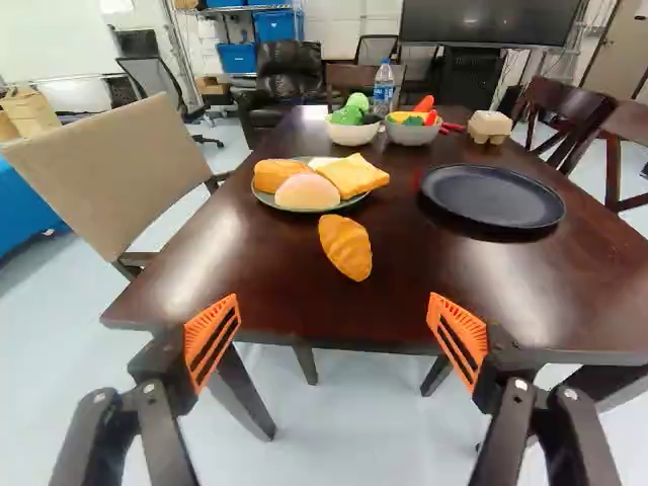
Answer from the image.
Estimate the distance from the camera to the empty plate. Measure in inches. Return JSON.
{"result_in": 19.2}
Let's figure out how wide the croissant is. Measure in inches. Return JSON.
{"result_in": 2.6}
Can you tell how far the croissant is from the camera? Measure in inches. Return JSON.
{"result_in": 12.5}
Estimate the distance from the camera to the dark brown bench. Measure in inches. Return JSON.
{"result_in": 12.4}
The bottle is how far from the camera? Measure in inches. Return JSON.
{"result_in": 29.2}
